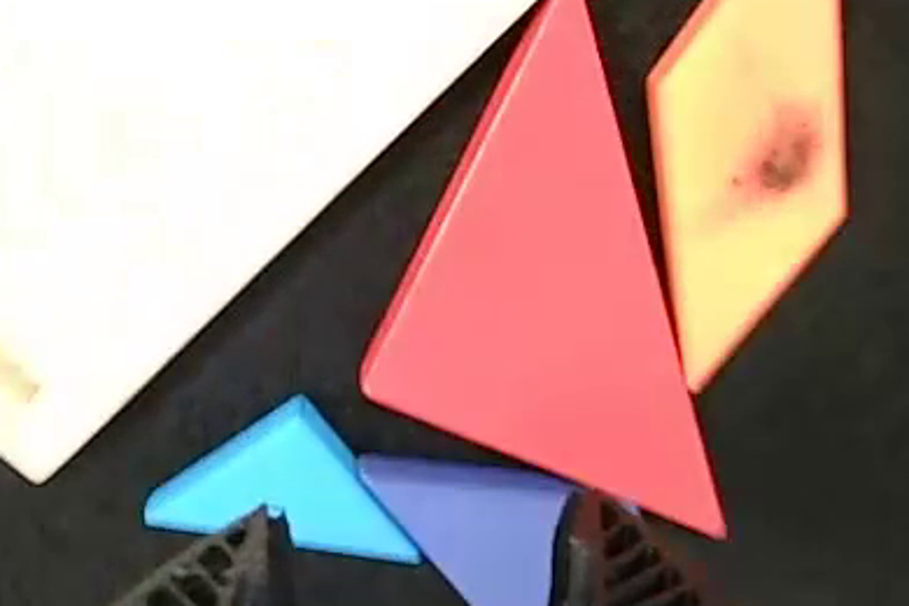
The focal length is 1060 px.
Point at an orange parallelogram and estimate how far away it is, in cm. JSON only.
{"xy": [751, 134], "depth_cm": 15.1}
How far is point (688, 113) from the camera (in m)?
0.151
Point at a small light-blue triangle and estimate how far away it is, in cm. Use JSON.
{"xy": [269, 485], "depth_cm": 17.6}
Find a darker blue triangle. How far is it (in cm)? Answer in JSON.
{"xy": [488, 548], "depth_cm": 18.4}
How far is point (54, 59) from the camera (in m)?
0.152
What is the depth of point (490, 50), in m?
0.154
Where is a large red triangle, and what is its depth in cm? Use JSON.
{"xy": [541, 299], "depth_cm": 16.4}
